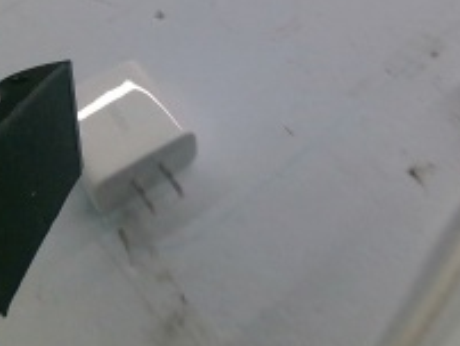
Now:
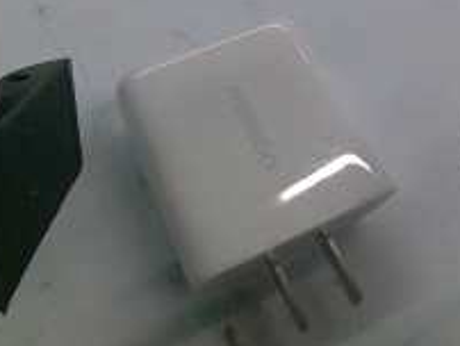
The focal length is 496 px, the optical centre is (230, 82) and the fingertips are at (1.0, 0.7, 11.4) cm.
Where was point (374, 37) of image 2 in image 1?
[199, 66]
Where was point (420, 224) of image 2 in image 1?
[225, 161]
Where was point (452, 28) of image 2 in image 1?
[246, 55]
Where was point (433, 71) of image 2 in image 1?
[235, 80]
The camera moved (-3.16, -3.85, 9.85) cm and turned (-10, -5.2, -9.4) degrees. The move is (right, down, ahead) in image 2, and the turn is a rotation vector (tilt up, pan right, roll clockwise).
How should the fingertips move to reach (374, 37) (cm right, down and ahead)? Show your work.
In image 1: (199, 66)
Lens distortion: small
Corrected for the turn = (199, 66) rotated by (10, 5.2, 9.4) degrees = (254, -23)
Parallax in x = 254 - 374 = -120 px
Pixels from centre = 254 - 230 = 24 px
Depth = (focal length * move right - pixels from centre * move ahead) / parallax = (496 * (-3.16) - 24 * 9.85) / (-120) = (-1567.36 - 236.4) / (-120) = -1803.76 / (-120) = 15.0 cm
Right of the camera = (x - centre x) * depth / focal length = (374 - 230) * 15.0 / 496 = 4.4 cm
Down from the camera = (y - centre y) * depth / focal length = (37 - 82) * 15.0 / 496 = -1.4 cm
From the fingertips = (right, down, depth) - fingertips = (4.4, -1.4, 15.0) - (1.0, 0.7, 11.4) = (3.4, -2.1, 3.6) cm
Between the fingers? no
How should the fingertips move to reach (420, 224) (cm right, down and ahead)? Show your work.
In image 1: (225, 161)
Lens distortion: small
Corrected for the turn = (225, 161) rotated by (10, 5.2, 9.4) degrees = (264, 76)
Parallax in x = 264 - 420 = -156 px
Pixels from centre = 264 - 230 = 34 px
Depth = (focal length * move right - pixels from centre * move ahead) / parallax = (496 * (-3.16) - 34 * 9.85) / (-156) = (-1567.36 - 334.9) / (-156) = -1902.26 / (-156) = 12.2 cm
Right of the camera = (x - centre x) * depth / focal length = (420 - 230) * 12.2 / 496 = 4.7 cm
Down from the camera = (y - centre y) * depth / focal length = (224 - 82) * 12.2 / 496 = 3.5 cm
From the fingertips = (right, down, depth) - fingertips = (4.7, 3.5, 12.2) - (1.0, 0.7, 11.4) = (3.7, 2.8, 0.8) cm
Between the fingers? no
